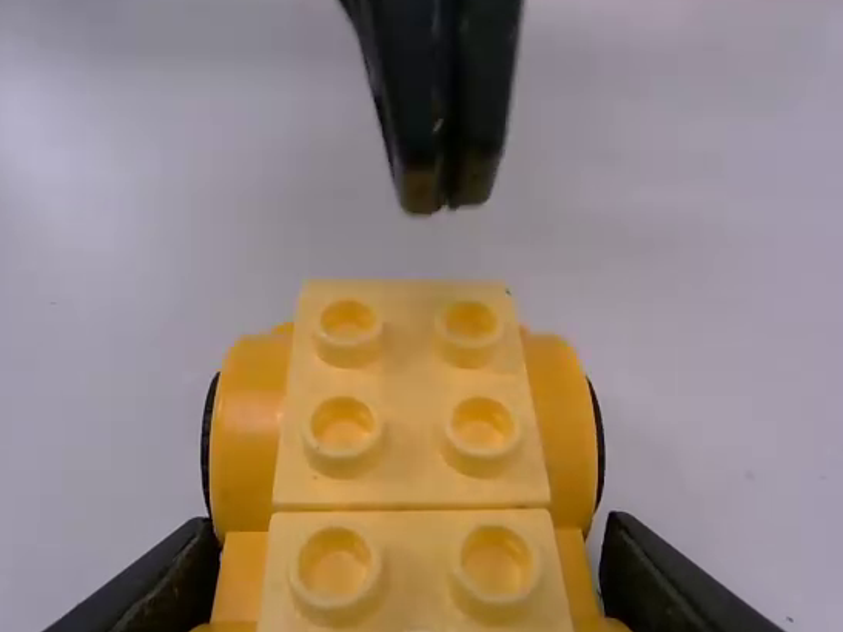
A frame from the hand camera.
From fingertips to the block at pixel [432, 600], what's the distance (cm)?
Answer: ~3.2 centimeters
